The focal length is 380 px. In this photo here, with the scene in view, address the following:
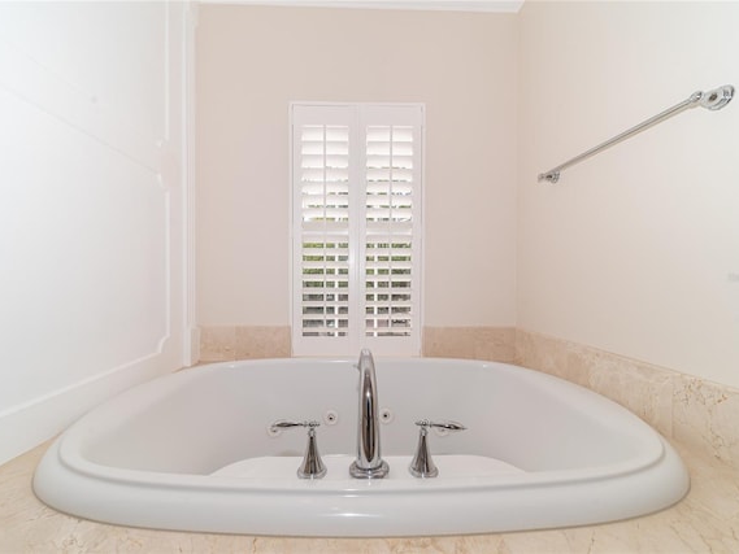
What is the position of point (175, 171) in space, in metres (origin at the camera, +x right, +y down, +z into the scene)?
(-0.78, -0.42, 1.52)

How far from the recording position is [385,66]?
1.75 metres

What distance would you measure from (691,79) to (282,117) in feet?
4.66

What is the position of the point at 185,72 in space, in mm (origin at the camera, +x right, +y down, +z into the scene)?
(-780, -866, 1592)

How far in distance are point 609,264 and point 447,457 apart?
31.8 inches

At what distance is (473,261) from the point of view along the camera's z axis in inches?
70.0

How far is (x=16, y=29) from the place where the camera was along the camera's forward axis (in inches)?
30.3

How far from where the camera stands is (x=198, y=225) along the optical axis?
66.6 inches

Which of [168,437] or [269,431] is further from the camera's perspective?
[269,431]

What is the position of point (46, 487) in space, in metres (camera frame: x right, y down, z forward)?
(-0.51, 0.33, 0.59)

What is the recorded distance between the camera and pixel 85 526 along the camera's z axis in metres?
0.53

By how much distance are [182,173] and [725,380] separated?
1810mm

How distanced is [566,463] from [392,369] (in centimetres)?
64

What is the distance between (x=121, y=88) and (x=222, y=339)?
1017 mm

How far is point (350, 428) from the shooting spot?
139cm

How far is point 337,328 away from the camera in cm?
173

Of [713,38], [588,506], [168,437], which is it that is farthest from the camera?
[168,437]

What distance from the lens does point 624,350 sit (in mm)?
1072

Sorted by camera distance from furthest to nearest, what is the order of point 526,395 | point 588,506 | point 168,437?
point 526,395 > point 168,437 > point 588,506

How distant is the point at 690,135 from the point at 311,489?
3.49 ft

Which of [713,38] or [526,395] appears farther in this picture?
[526,395]

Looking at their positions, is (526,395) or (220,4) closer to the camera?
(526,395)

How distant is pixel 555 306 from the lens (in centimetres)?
144
